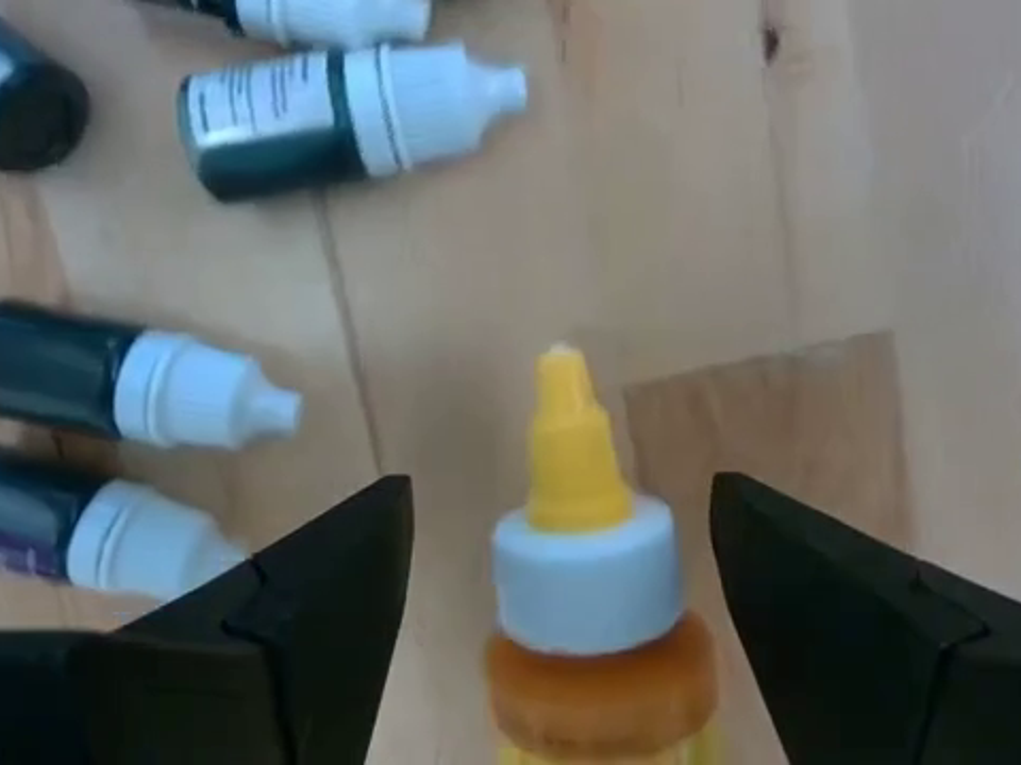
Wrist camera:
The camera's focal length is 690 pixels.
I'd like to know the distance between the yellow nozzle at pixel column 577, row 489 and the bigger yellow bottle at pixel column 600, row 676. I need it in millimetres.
25
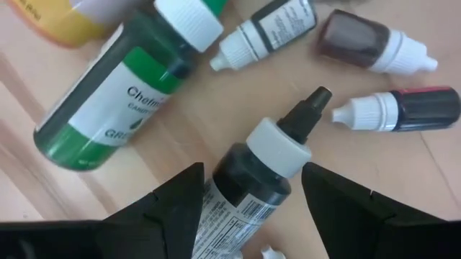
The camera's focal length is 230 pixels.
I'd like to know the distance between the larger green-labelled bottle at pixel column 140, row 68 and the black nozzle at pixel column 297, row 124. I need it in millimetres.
67
